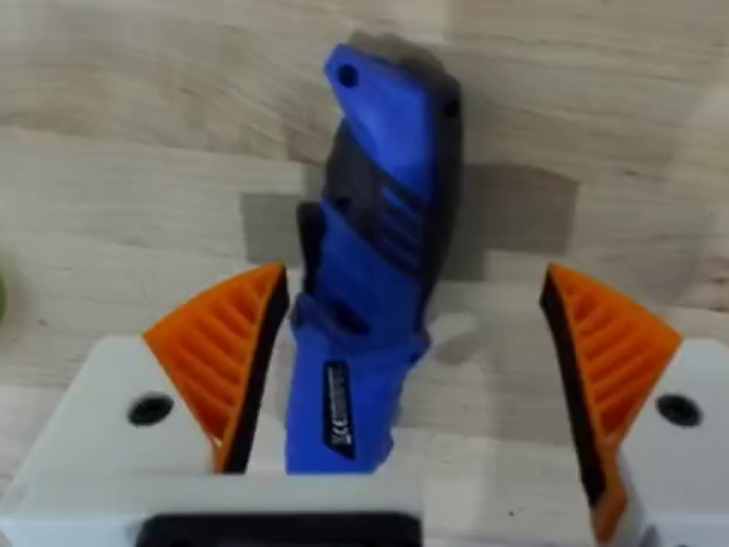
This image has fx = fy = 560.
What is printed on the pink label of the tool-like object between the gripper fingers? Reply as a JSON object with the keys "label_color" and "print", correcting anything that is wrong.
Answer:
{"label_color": "black, not pink", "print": "small white markings, including what looks like a CE mark"}
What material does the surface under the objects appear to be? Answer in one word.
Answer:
Wood
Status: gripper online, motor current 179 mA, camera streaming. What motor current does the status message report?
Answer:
The status message reports a motor current of 179 mA.
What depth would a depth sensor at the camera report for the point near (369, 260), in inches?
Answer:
8.2 in.
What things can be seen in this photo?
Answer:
There is a blue and black tool-like object, two orange and black gripper fingers on white mounts, and a bit of something green at the left edge.
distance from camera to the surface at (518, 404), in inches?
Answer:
10.7 in.
